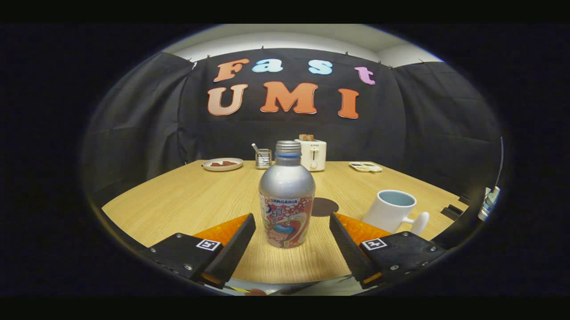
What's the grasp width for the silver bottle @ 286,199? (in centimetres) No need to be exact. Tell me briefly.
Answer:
The silver bottle @ 286,199 is approximately 6 cm in width.
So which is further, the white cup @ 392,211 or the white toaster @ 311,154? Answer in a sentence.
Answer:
Comparing how far the white cup @ 392,211 and the white toaster @ 311,154 are from the camera, the farther is the white toaster.
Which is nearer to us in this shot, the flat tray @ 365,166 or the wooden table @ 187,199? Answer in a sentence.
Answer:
The flat tray @ 365,166 and the wooden table @ 187,199 differ in depth, and the closer of them is the wooden table.
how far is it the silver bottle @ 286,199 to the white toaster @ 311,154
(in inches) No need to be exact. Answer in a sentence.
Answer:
The segment joining the silver bottle @ 286,199 and the white toaster @ 311,154 has a length of 19 in.
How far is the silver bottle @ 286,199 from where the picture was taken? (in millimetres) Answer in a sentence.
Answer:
The camera is separated from the silver bottle @ 286,199 by 155 mm.
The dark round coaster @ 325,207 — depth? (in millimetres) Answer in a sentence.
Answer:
The dark round coaster @ 325,207 is at a depth of 311 mm.
